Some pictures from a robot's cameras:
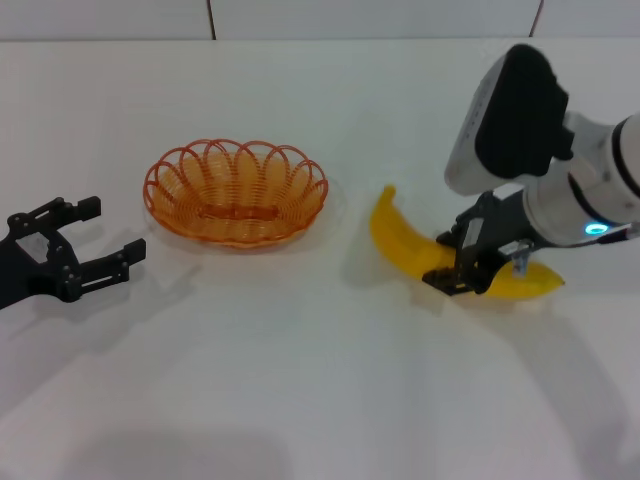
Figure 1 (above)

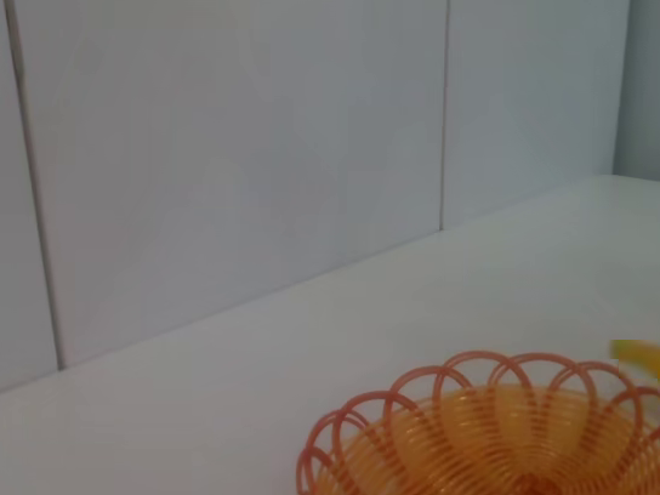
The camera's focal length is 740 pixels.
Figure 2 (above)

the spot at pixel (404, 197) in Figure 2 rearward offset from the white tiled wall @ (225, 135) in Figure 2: 0.164m
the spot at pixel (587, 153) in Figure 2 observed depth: 0.900m
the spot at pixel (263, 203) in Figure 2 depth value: 0.542m
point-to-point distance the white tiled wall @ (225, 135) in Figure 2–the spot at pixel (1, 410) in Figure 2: 0.217m
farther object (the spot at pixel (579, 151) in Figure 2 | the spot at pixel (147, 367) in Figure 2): the spot at pixel (579, 151) in Figure 2
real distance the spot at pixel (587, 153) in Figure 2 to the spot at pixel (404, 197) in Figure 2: 0.348m
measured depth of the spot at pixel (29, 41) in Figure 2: 0.393m
